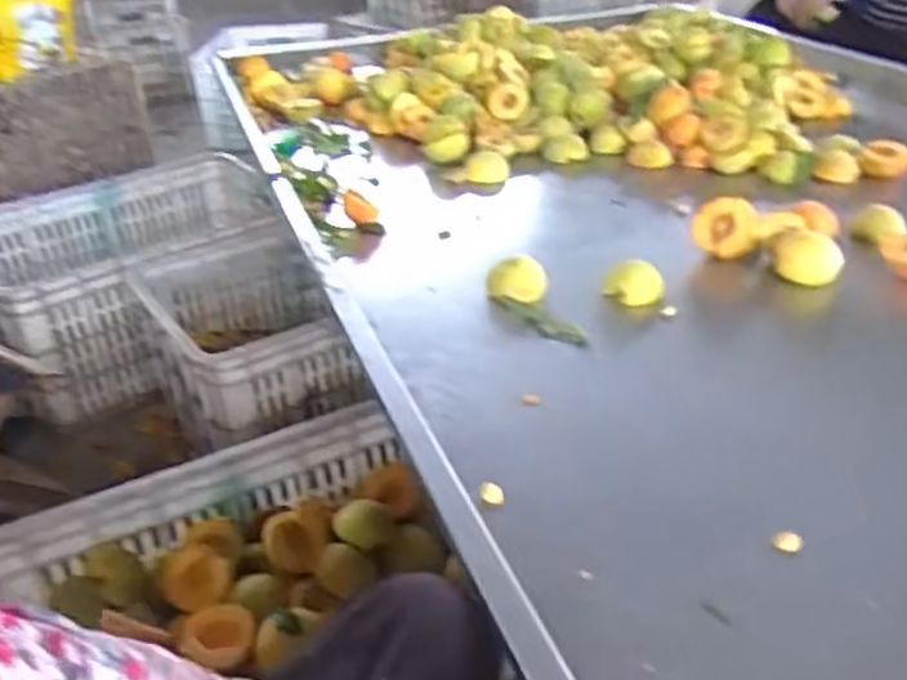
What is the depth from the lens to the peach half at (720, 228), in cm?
97.3
